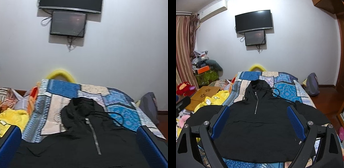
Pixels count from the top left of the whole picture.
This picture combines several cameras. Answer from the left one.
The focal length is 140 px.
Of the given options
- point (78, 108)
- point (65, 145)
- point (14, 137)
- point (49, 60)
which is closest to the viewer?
point (14, 137)

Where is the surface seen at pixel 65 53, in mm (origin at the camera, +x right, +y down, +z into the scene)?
(-222, -367, 1580)

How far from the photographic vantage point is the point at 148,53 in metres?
1.654

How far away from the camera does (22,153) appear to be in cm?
39.4

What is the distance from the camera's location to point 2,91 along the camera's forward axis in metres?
1.007

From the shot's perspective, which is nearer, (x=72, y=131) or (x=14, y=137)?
(x=14, y=137)

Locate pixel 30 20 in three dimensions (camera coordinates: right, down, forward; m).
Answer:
(-0.626, -0.769, 1.419)

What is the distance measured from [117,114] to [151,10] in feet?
5.087

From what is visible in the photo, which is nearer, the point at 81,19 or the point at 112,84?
the point at 81,19

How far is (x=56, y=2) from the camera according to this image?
4.333 ft

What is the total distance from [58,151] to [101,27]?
4.756ft

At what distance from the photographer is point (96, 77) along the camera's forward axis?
170.1cm

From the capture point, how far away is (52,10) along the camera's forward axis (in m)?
1.398

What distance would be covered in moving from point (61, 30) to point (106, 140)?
4.205ft

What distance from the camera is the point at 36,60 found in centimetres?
157.3

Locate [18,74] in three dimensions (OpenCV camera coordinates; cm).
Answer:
(-83.7, -13.0, 159.8)

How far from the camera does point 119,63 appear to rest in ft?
5.470

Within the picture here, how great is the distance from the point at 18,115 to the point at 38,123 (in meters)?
0.109

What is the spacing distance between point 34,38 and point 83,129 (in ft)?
4.366

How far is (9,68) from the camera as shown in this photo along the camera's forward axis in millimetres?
1561

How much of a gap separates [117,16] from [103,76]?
0.776 metres

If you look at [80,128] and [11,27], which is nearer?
[80,128]

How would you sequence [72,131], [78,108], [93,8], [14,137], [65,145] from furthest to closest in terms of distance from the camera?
[93,8] → [78,108] → [72,131] → [65,145] → [14,137]
